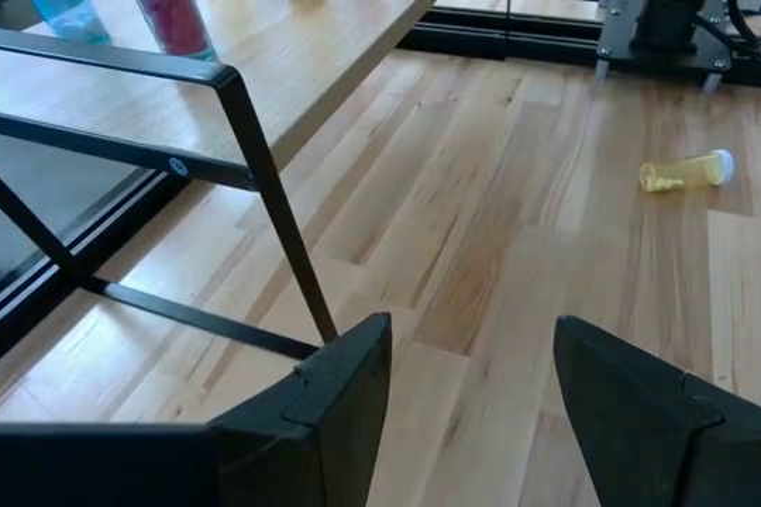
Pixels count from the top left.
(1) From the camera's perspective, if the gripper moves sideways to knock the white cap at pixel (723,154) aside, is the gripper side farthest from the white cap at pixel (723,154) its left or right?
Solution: left
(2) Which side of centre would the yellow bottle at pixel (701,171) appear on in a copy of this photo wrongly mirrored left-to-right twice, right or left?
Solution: right
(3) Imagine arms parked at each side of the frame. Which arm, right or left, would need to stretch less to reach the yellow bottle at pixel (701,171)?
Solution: right
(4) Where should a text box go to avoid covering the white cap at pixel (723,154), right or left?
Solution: left
